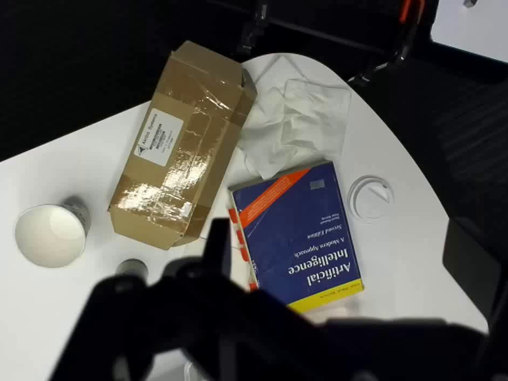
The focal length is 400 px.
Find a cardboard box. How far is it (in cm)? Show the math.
Pixel: (204, 96)
Edges: (145, 242), (220, 55)
Size in the image = √((220 - 145)² + (242 - 55)²) = 201 px
Actual size ≈ 31.9 cm
Distance from the camera = focal length × actual size / size in the image = 400 × 31.9 / 201 = 63.5 cm
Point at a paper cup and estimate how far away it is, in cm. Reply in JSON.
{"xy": [50, 231], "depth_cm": 61.9}
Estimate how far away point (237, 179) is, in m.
0.684
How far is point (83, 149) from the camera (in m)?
0.625
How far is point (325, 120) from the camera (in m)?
0.711
